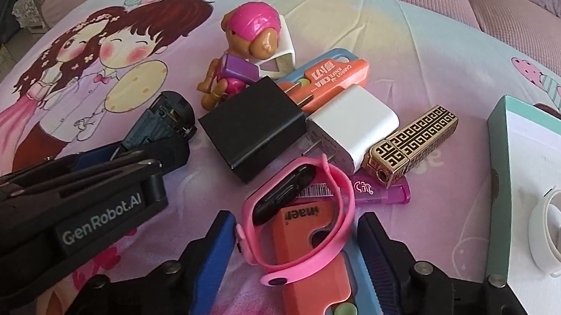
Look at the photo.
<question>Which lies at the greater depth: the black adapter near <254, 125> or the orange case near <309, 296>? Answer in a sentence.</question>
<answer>It's the black adapter.</answer>
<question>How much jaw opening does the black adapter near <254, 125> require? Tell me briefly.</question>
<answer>49 mm or so.</answer>
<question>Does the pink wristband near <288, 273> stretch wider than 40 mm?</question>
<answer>yes</answer>
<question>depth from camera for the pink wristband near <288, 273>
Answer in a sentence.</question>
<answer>Its depth is about 99 mm.</answer>
